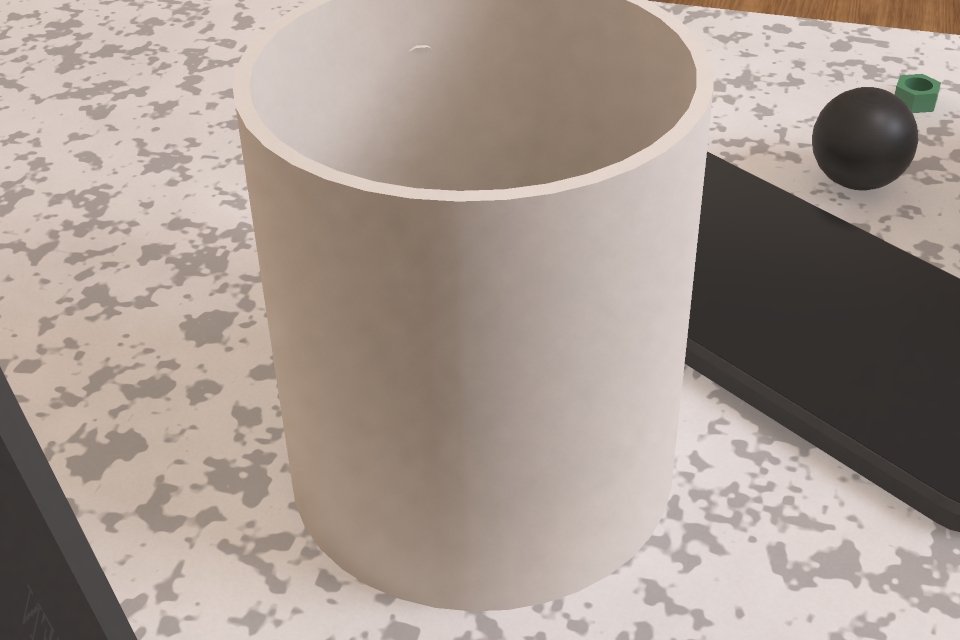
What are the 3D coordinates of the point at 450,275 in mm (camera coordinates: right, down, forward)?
(-5, -7, 218)

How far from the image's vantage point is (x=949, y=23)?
6.839 feet

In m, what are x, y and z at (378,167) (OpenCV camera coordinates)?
(-0.023, -0.034, 0.296)

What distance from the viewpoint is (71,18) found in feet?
1.592

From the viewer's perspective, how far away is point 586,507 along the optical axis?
261mm

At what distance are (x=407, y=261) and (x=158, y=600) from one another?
0.104 meters

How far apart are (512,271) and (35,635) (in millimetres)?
95

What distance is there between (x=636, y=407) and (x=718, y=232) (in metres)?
0.119

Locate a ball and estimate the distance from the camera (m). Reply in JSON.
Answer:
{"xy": [865, 138], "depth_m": 0.370}

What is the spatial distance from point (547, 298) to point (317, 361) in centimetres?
4.8

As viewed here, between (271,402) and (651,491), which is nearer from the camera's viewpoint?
(651,491)

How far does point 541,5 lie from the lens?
0.276 m

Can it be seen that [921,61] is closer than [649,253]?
No

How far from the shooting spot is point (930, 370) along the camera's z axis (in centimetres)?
31.5

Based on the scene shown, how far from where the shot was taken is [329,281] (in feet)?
0.751

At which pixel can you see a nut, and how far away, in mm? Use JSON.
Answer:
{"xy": [918, 92], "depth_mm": 420}

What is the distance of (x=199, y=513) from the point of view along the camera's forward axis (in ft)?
0.967

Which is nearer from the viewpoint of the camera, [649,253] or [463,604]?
[649,253]

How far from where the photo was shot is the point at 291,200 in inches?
8.82
